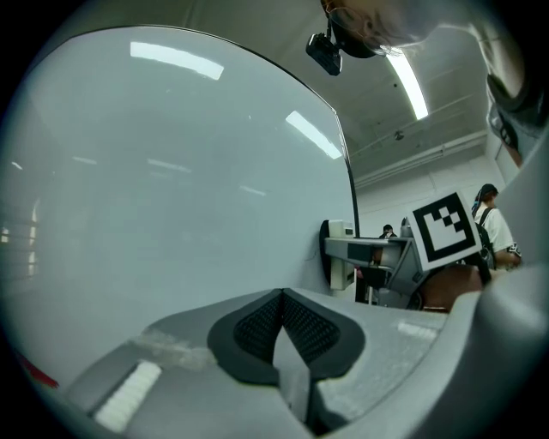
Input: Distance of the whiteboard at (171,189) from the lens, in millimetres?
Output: Around 105 mm.
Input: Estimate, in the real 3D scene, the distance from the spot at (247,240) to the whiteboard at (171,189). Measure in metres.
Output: About 0.097 m, straight-line.
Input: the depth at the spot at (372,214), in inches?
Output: That's 114.2 in.
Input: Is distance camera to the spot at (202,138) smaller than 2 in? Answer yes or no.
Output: no
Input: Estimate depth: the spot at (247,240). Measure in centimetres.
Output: Approximately 14.3 cm.
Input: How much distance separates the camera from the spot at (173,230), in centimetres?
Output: The depth is 10.4 cm.
